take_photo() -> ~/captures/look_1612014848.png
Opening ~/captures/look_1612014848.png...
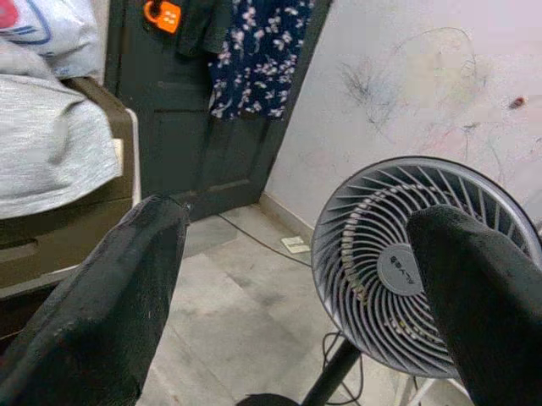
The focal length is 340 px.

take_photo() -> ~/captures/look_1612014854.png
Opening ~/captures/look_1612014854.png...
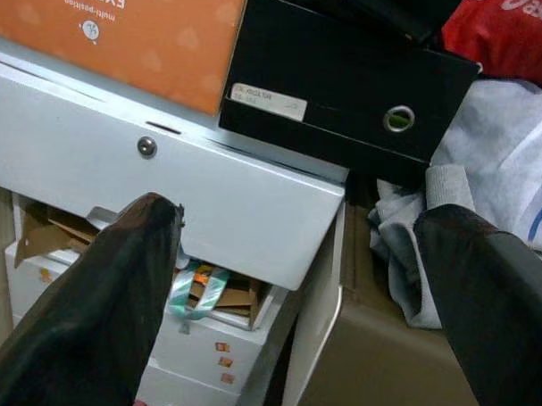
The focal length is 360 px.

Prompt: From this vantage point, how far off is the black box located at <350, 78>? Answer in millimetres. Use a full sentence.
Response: The black box located at <350, 78> lies at roughly 292 millimetres from the camera.

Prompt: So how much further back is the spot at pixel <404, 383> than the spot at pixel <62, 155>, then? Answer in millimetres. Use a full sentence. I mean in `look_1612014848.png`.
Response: Relative to the spot at pixel <62, 155>, the spot at pixel <404, 383> is further back by 688 millimetres.

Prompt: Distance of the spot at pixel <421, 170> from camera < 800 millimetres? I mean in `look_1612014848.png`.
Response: Yes

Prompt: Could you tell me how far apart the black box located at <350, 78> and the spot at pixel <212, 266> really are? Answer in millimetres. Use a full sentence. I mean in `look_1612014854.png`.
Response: Measured point to point, the black box located at <350, 78> and the spot at pixel <212, 266> are 318 millimetres apart.

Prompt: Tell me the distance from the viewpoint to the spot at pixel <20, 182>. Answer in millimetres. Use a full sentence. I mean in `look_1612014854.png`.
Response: The distance from the camera to the spot at pixel <20, 182> is 439 millimetres.

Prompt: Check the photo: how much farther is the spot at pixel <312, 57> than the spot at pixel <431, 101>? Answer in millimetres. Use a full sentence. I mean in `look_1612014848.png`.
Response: The extra depth of the spot at pixel <312, 57> over the spot at pixel <431, 101> is 219 millimetres.

